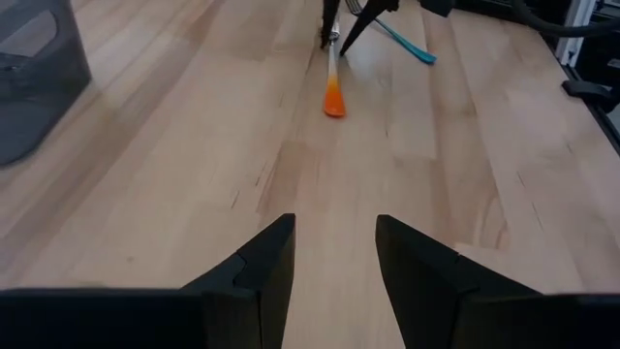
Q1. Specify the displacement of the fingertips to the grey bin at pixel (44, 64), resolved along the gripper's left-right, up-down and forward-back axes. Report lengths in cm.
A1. 19.5 cm left / 5.6 cm up / 13.0 cm forward

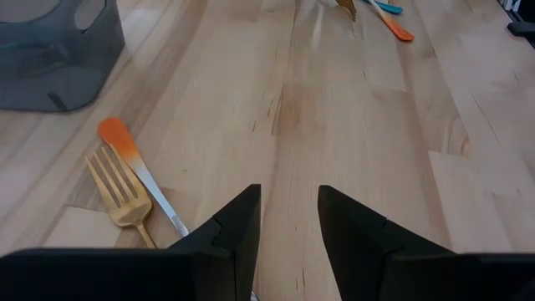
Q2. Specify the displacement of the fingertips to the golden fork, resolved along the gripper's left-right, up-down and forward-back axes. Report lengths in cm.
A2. 10.6 cm left / 4.6 cm down / 6.3 cm forward

